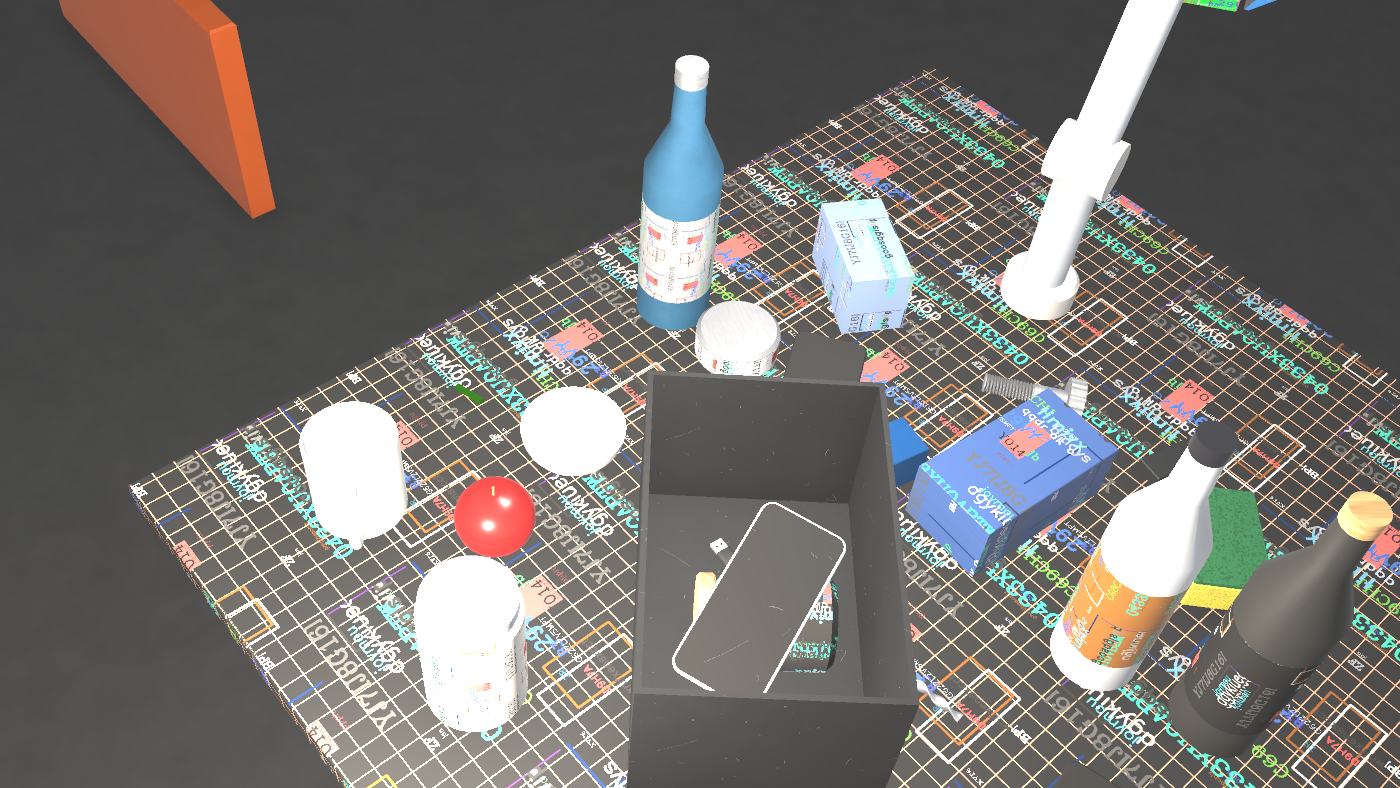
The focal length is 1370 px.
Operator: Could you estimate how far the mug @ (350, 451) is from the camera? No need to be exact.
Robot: ~1.2 meters
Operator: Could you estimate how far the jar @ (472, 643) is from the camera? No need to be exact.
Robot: ~1.0 meters
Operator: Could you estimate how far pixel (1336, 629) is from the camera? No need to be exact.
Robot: ~1.0 meters
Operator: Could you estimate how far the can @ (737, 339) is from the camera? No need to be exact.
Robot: ~1.4 meters
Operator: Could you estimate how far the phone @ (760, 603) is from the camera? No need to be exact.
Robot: ~1.1 meters
